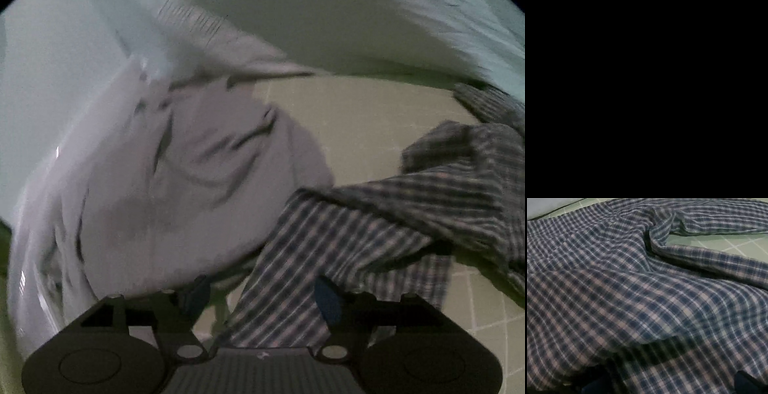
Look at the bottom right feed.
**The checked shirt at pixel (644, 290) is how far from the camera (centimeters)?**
14 centimeters.

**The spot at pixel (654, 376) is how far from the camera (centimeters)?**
14 centimeters.

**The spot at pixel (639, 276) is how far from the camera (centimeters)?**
15 centimeters.

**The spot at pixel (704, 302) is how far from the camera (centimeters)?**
13 centimeters.

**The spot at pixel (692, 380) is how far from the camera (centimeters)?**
13 centimeters.

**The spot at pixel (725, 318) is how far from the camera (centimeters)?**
14 centimeters.

